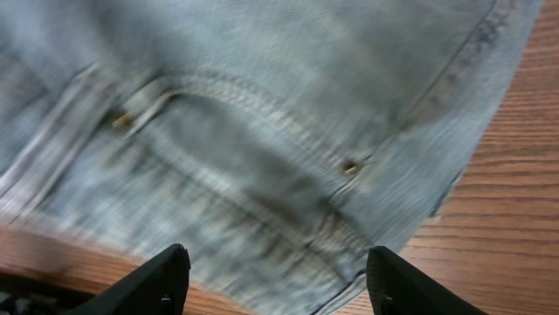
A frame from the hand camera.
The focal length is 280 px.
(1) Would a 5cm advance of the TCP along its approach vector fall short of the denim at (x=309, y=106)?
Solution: Yes.
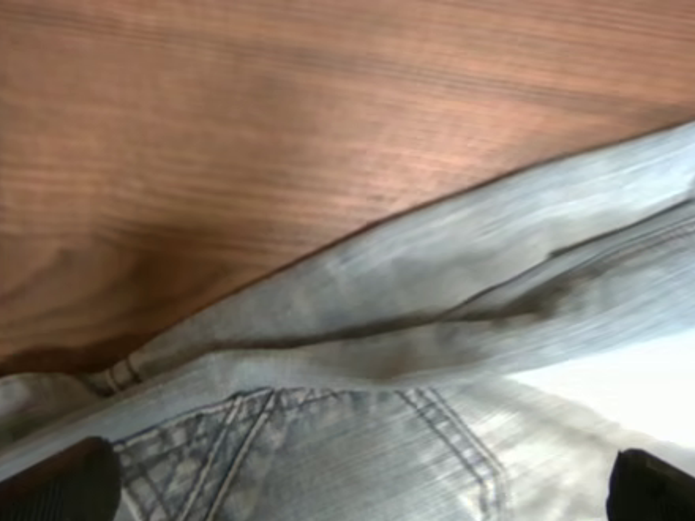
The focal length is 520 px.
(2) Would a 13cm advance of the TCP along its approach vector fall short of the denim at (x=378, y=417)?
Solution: No.
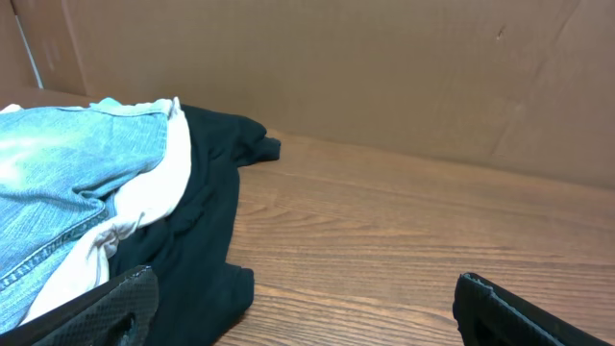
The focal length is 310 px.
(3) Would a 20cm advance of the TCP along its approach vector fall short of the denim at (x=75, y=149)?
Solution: Yes.
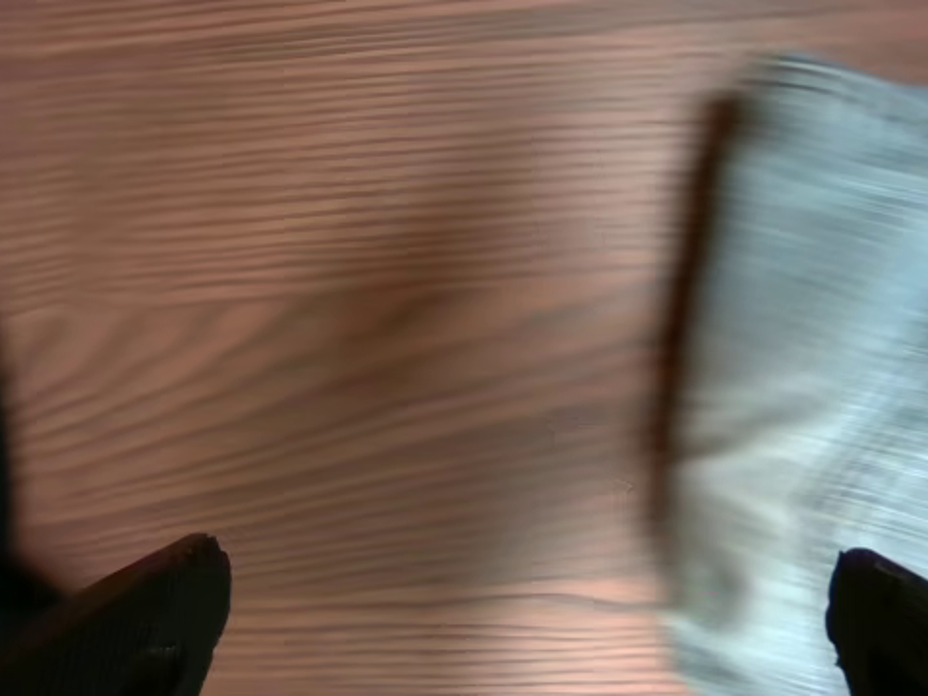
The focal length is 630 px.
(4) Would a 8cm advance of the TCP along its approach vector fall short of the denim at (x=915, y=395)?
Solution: Yes.
